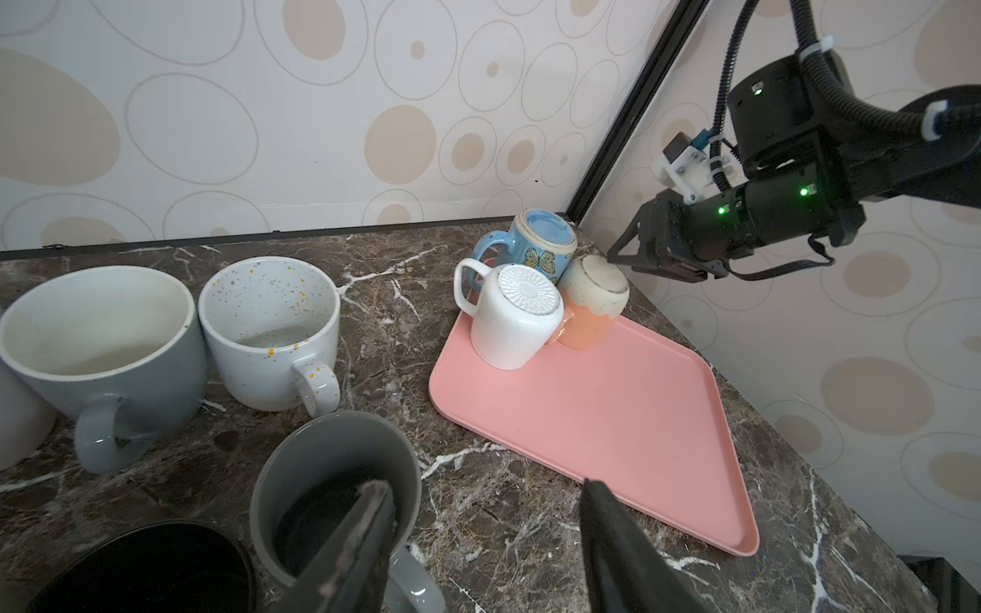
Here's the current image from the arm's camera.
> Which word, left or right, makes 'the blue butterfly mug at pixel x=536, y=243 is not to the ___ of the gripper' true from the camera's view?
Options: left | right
left
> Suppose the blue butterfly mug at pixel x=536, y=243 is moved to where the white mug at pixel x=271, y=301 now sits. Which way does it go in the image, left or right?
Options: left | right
left
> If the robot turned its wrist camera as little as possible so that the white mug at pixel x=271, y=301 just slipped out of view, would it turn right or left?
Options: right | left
right
